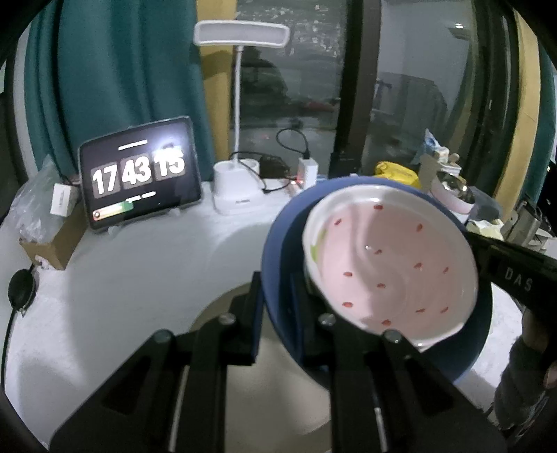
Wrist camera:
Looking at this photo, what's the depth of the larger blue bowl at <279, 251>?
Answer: 123 mm
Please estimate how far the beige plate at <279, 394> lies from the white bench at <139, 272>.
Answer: 250 mm
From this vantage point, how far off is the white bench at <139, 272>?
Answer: 266 mm
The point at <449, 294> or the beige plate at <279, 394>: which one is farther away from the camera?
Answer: the beige plate at <279, 394>
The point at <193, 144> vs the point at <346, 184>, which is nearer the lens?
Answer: the point at <346, 184>
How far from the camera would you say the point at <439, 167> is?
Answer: 427 mm
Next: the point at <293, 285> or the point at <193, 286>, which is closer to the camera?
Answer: the point at <293, 285>
